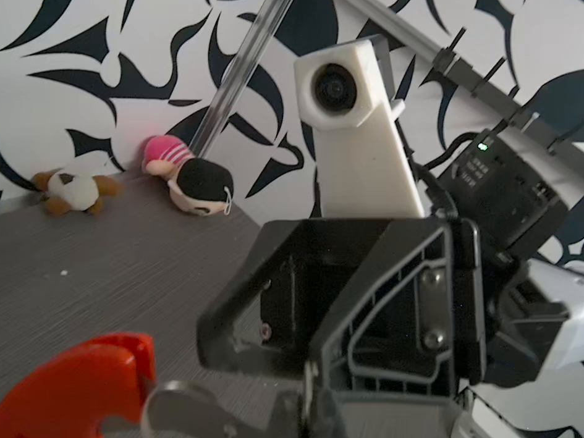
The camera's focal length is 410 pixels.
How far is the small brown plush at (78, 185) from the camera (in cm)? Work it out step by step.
Real size: about 7.5 cm
Edges: (69, 163), (89, 212)
Apparent size = sqrt((89 - 69)^2 + (212 - 163)^2) = 53 px
Depth = focal length * real size / apparent size = 410 * 7.5 / 53 = 58.0 cm
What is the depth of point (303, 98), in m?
0.19
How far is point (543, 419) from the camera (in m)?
0.81
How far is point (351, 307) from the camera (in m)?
0.12
